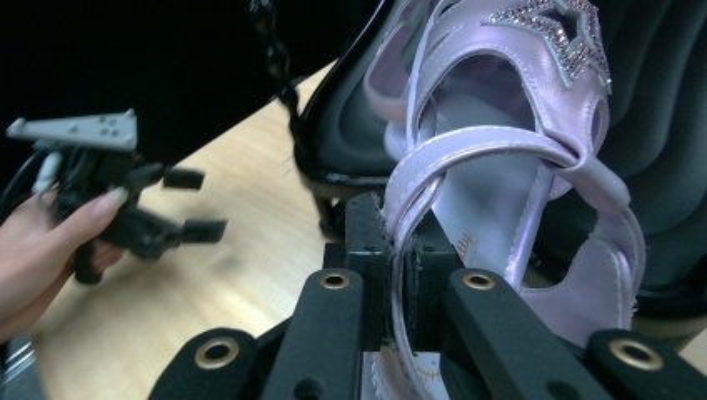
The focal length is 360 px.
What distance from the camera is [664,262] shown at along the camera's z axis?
157 mm

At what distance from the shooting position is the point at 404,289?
89 mm

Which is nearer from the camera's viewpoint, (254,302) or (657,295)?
(657,295)

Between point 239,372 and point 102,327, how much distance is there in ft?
1.152

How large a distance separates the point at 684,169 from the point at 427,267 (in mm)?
172

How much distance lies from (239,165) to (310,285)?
0.428 m

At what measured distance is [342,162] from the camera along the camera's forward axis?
0.266 metres

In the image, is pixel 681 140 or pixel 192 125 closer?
pixel 681 140

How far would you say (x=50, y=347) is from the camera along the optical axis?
31.6 cm

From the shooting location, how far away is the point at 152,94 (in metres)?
0.912

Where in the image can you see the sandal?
[509, 175]

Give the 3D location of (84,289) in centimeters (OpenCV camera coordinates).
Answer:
(-26.9, 9.0, 36.0)

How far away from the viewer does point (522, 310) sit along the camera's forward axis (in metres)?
0.063

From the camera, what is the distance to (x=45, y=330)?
1.084 ft

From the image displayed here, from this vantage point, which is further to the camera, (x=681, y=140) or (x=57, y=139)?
(x=57, y=139)

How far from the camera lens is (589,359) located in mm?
57

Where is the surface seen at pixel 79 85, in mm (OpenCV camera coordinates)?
(-605, -252, 795)

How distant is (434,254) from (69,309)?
15.90 inches
